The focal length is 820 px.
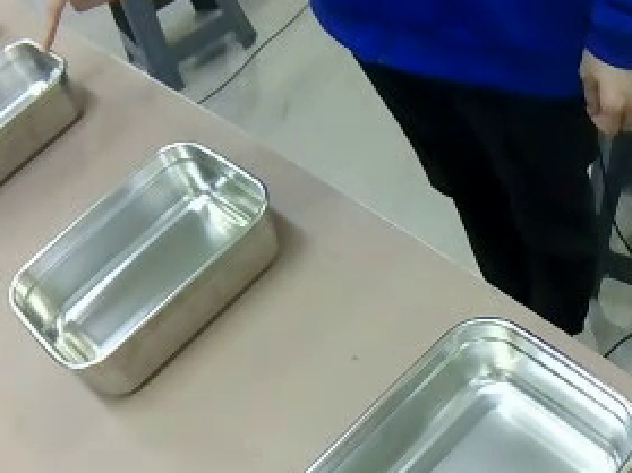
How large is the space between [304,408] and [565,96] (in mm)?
495

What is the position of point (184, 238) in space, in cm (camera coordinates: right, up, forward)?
(-10.2, -0.1, 63.3)

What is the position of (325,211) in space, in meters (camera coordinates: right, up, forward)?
(0.007, 0.019, 0.609)

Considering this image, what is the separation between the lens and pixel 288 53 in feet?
7.59

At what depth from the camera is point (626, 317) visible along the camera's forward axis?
56.98 inches

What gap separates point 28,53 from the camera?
819mm

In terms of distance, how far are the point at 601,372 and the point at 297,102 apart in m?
1.77

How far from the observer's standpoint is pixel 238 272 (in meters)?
0.56

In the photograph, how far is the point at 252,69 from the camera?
7.615 feet

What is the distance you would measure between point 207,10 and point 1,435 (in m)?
2.10

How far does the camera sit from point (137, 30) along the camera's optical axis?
220.1cm

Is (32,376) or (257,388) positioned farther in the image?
(32,376)

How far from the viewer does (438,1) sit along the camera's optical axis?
0.75 meters

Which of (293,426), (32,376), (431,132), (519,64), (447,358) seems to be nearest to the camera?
(447,358)

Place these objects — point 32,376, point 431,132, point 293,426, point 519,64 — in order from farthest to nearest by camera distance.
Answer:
point 431,132
point 519,64
point 32,376
point 293,426

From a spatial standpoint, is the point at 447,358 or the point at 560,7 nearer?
the point at 447,358

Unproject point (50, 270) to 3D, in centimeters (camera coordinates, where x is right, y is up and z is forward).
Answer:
(-19.8, -2.3, 59.2)

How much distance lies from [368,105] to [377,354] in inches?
63.27

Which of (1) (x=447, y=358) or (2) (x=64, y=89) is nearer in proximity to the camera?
(1) (x=447, y=358)

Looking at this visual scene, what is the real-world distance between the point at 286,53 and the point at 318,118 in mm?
332

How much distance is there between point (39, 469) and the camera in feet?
1.74

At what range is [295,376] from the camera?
52.3 centimetres

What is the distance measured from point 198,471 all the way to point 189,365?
0.08m
